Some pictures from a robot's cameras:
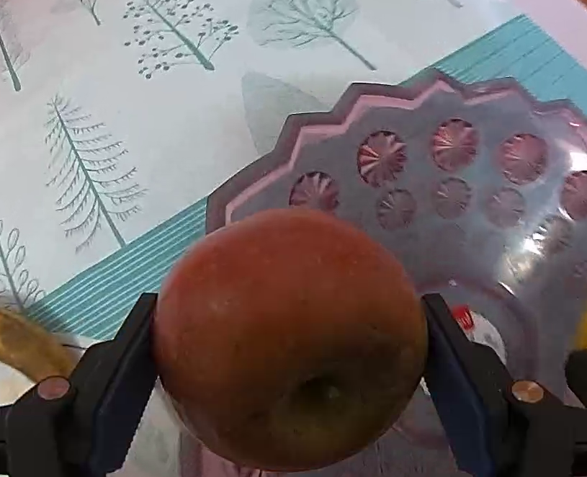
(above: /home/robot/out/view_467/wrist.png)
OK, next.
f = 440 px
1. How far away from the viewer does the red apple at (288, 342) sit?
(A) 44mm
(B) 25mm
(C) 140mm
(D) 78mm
D
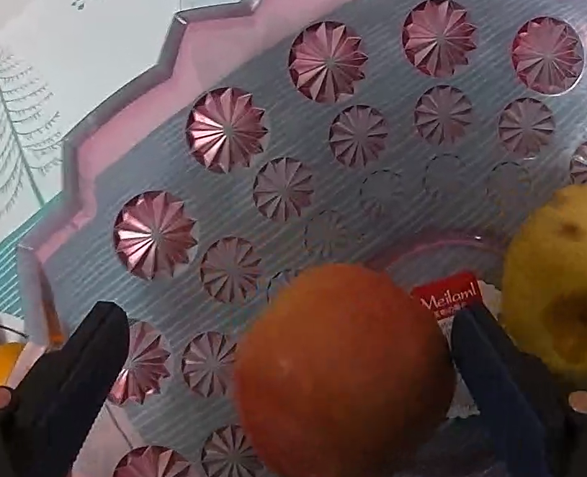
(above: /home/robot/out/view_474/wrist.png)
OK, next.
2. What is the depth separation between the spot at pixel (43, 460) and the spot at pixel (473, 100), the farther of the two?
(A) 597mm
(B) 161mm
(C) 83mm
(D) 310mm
C
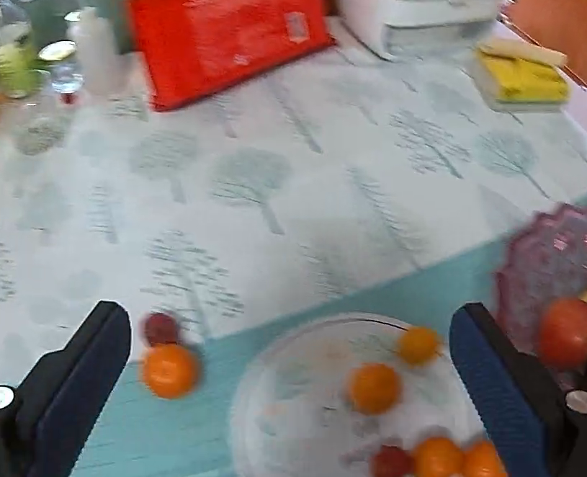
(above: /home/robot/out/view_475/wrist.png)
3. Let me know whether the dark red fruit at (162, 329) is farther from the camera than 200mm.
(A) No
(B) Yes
B
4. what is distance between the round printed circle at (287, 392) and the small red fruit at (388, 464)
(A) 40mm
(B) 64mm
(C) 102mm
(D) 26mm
C
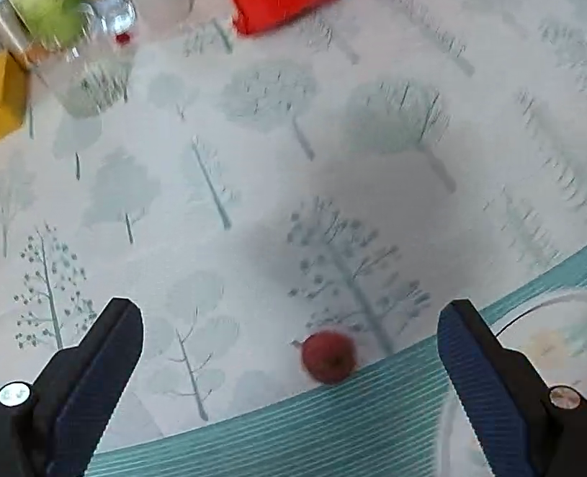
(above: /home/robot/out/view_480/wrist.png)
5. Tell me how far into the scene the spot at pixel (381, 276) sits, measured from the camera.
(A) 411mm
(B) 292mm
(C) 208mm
B
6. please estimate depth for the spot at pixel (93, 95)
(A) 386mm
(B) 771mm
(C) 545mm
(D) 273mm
A
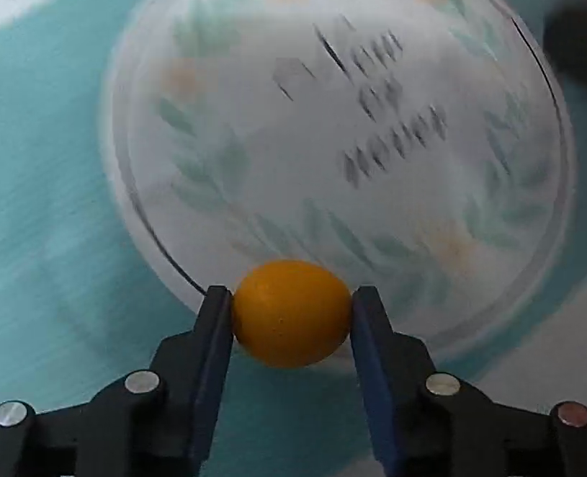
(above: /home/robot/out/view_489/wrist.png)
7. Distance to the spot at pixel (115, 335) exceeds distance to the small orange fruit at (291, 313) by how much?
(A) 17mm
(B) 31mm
B
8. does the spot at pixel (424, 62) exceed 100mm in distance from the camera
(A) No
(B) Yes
B
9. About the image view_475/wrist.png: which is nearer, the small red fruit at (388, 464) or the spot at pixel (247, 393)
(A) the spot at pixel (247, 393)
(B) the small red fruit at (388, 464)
B
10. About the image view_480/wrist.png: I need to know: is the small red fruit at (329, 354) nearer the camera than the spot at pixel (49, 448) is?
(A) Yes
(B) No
B
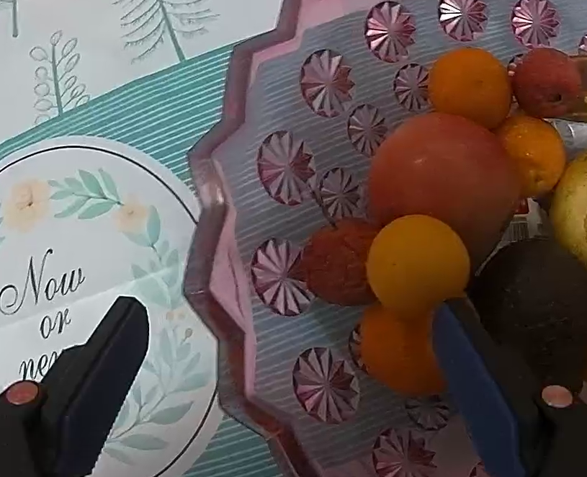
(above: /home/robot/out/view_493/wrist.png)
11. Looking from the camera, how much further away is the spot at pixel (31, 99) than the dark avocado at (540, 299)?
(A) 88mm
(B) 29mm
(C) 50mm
A
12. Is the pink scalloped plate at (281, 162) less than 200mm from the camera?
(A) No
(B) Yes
B
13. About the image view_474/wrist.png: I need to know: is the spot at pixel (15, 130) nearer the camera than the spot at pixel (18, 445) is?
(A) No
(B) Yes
A
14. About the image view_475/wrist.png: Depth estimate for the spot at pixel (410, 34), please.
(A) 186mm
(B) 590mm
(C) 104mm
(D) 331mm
B
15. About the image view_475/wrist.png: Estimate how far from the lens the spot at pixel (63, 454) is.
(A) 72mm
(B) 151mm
A
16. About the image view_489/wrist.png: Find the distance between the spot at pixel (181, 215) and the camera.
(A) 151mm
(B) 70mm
A
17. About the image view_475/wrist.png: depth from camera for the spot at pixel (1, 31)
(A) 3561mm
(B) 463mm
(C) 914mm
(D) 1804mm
B
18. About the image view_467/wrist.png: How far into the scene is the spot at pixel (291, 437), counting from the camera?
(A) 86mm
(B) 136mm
A
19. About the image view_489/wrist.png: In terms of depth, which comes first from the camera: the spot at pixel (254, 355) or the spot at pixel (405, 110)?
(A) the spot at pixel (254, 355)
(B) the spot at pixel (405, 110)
A
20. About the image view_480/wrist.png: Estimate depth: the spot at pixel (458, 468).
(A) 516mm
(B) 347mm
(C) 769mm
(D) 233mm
D
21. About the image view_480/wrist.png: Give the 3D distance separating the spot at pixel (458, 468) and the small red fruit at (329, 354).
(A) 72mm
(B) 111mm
B
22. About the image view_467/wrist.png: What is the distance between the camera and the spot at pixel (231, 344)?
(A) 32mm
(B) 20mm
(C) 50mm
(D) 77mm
D
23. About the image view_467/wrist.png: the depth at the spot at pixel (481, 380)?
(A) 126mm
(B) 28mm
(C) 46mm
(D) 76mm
D
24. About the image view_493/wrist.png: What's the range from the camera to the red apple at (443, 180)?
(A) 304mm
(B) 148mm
B
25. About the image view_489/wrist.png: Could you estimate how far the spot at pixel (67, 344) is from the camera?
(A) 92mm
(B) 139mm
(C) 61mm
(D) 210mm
B
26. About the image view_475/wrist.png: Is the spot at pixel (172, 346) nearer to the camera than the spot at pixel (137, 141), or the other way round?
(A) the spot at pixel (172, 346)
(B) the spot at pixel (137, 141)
A
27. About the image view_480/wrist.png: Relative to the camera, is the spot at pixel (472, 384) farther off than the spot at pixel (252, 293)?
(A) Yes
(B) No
B
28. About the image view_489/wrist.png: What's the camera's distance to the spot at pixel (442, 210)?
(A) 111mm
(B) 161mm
B
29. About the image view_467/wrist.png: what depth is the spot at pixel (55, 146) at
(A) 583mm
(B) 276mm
B
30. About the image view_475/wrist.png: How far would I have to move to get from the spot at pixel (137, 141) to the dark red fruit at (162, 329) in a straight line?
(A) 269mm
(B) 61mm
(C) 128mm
A
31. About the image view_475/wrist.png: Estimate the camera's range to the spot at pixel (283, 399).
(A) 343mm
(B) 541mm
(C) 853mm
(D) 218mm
A
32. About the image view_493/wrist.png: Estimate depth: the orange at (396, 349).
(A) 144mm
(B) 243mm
A
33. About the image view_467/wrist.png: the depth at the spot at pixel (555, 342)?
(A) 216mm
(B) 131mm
A
